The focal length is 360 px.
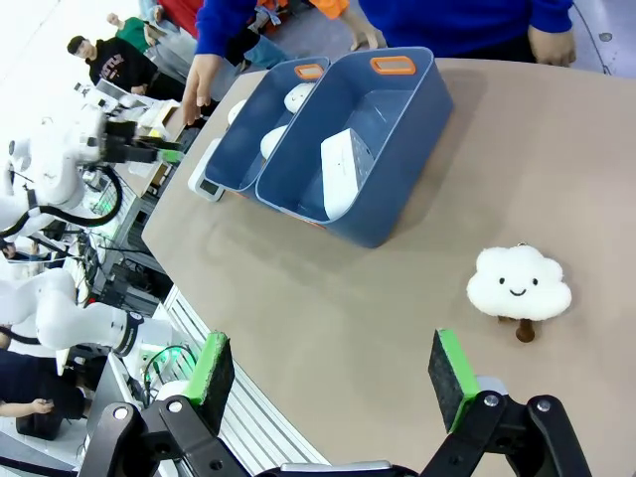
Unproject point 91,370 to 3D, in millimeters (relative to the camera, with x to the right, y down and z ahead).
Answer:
(-1488, 817, 1938)

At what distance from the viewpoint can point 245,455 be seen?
0.631 meters

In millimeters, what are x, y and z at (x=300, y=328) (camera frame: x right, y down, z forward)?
(-25, 113, 485)

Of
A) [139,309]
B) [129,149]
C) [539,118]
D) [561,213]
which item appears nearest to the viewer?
[561,213]

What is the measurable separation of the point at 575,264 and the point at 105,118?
0.801m

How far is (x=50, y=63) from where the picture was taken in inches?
120.57

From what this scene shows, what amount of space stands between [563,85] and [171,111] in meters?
1.832

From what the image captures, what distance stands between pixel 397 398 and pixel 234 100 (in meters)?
0.910

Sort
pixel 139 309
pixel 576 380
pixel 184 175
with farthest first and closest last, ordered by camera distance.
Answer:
pixel 139 309
pixel 184 175
pixel 576 380

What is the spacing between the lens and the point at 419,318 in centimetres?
38.4

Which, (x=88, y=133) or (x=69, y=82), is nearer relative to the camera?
(x=88, y=133)

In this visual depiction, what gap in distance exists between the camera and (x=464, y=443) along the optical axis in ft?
0.252

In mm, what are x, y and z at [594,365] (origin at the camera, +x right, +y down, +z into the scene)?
(252, 109, 247)

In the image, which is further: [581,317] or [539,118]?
[539,118]

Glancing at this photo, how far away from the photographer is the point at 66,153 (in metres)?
0.573

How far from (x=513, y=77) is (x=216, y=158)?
541mm

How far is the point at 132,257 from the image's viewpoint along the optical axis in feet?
5.872

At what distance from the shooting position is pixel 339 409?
1.299ft

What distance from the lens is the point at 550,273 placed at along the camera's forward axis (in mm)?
279

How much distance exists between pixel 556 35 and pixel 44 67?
15.989ft

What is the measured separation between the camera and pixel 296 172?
0.555m

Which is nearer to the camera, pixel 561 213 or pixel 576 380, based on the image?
pixel 576 380

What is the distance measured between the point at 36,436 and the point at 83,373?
861 millimetres
